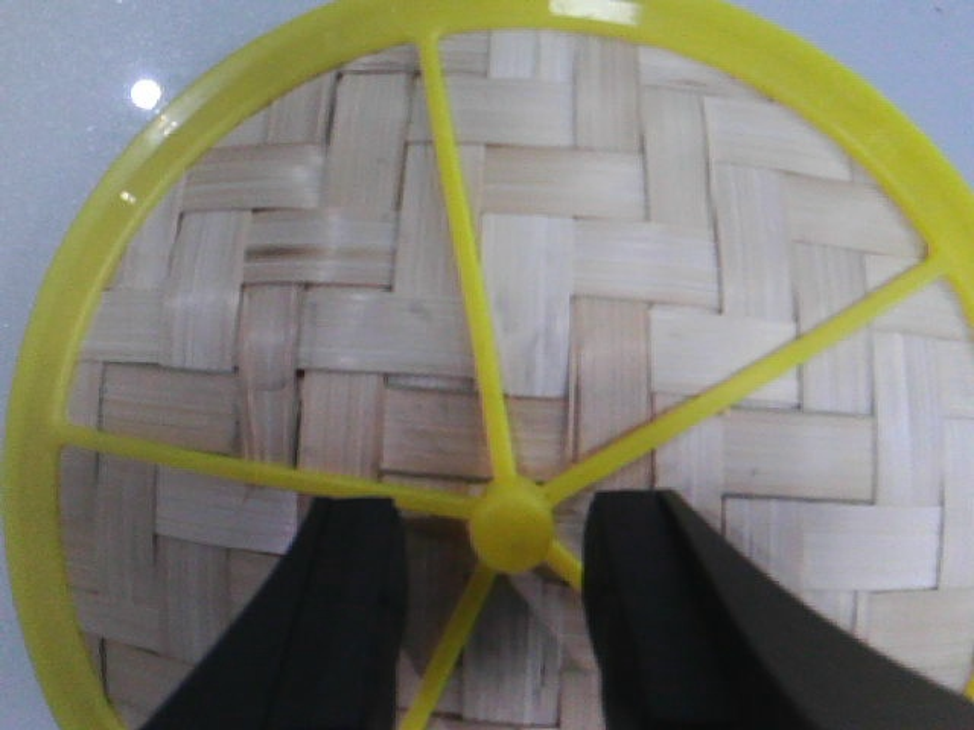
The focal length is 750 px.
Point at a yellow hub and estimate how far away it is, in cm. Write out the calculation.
Location: (512, 523)
Edge pixels: (501, 482), (521, 571)
Size in the image = √((521 - 501)² + (571 - 482)²) = 91 px
True size ≈ 1.5 cm
Distance from the camera = focal length × true size / size in the image = 750 × 1.5 / 91 = 12.4 cm
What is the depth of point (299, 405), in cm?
14.2
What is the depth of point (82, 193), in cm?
18.3
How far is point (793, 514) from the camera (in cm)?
13.9
